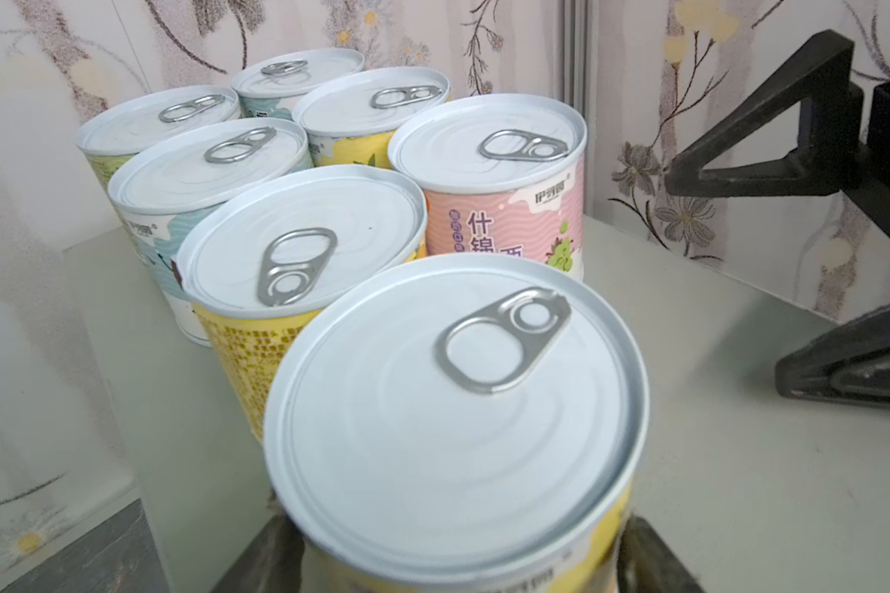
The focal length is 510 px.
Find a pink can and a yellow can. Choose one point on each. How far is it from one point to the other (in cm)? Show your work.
Pink can: pixel (490, 152), depth ≈ 18.3 cm
Yellow can: pixel (314, 231), depth ≈ 15.4 cm
Offset across the image ≈ 6.2 cm
Depth offset = 18.3 − 15.4 = 2.9 cm
Distance = √(offset across the image² + depth offset²) = √(6.2² + 2.9²) = 6.8 cm
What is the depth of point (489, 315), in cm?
11.4
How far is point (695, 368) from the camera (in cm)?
17.1
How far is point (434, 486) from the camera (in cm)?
8.4
